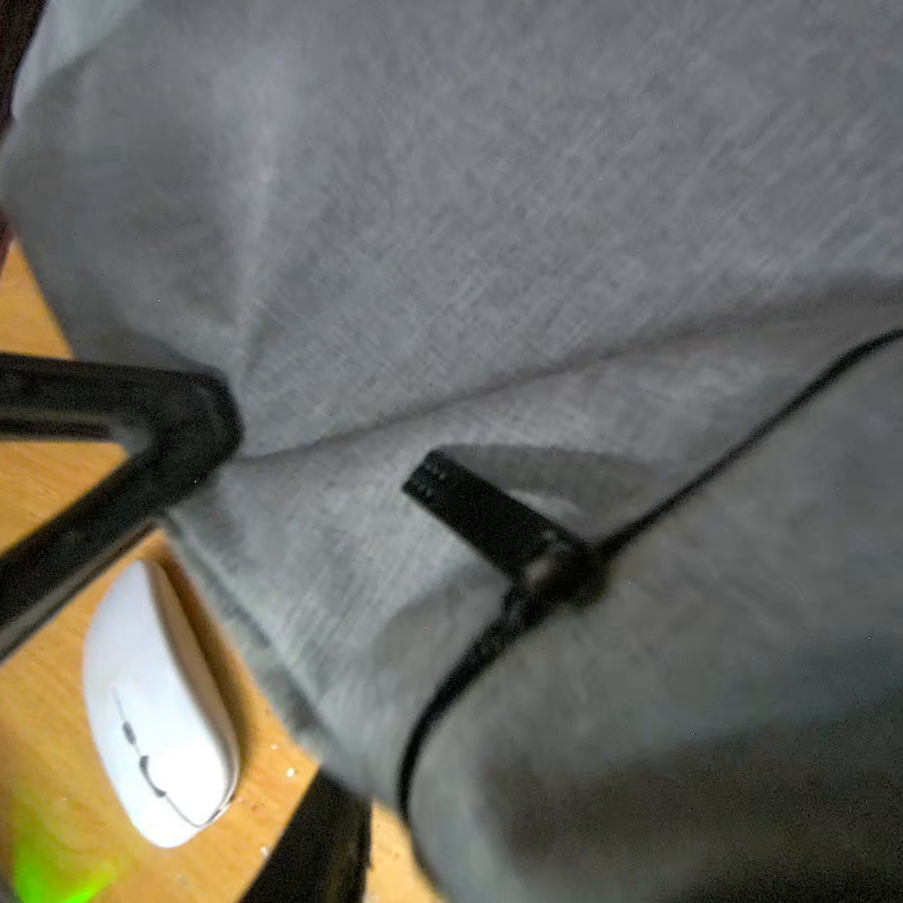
Wider than 71 mm? I mean the white mouse at pixel <161, 725>. -> No
Roughly how long would you say the white mouse at pixel <161, 725> is? I need it in mm. -> 101
What is the distance between the camera and the white mouse at pixel <161, 725>? I need it in mm. -> 197
